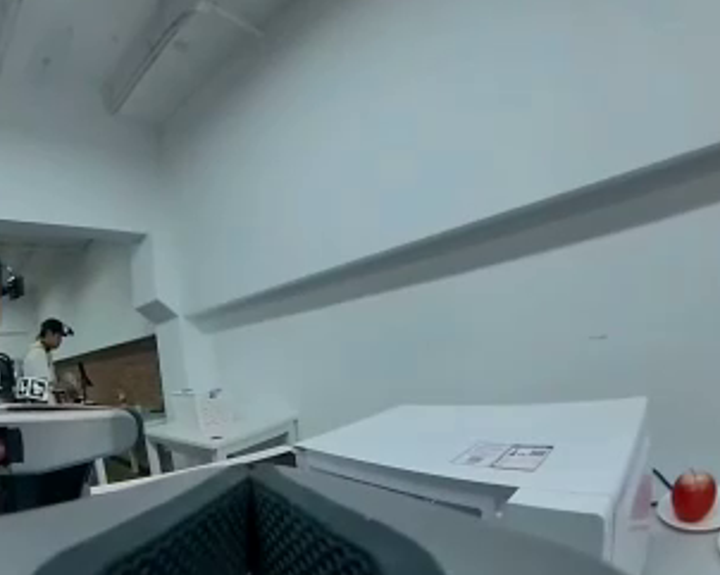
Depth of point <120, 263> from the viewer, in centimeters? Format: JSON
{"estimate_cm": 310.1}
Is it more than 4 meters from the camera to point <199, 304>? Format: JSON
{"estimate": false}
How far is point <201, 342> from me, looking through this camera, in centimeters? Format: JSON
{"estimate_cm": 242.3}
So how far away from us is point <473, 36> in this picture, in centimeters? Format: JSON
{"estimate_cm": 133.7}
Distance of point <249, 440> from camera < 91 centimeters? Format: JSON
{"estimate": false}
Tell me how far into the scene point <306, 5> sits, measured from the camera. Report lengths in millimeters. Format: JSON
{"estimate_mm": 1767}
